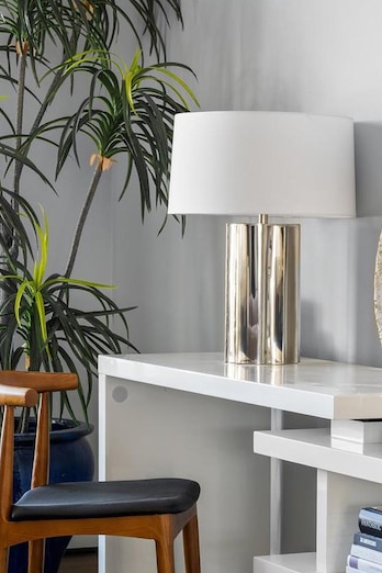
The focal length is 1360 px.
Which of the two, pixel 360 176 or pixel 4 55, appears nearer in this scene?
pixel 360 176

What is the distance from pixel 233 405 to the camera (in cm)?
377

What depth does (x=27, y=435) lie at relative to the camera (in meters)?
3.98

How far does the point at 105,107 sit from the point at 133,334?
0.83 metres

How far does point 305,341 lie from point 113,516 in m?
0.97

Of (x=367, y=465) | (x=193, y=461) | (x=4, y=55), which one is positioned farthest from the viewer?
(x=4, y=55)

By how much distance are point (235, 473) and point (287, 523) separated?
22 cm

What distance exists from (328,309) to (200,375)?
0.64m

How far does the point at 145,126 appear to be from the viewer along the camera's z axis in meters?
4.34

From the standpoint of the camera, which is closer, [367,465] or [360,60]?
[367,465]

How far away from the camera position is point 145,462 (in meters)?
3.67

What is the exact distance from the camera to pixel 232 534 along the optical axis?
3747 millimetres

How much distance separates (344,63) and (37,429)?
4.05 feet

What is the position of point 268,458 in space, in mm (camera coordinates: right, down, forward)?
(215, 479, 3775)

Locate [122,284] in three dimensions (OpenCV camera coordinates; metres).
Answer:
(-0.25, -0.01, 4.98)

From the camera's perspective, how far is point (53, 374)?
3.54 meters

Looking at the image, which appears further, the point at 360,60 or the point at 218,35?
the point at 218,35

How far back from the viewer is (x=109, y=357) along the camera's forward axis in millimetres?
3649

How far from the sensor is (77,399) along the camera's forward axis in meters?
4.97

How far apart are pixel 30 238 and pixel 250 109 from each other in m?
1.17

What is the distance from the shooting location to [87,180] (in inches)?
196

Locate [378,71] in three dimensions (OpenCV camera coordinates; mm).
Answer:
(469, -537, 3421)

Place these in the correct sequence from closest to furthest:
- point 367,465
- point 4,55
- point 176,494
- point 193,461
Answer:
point 367,465
point 176,494
point 193,461
point 4,55
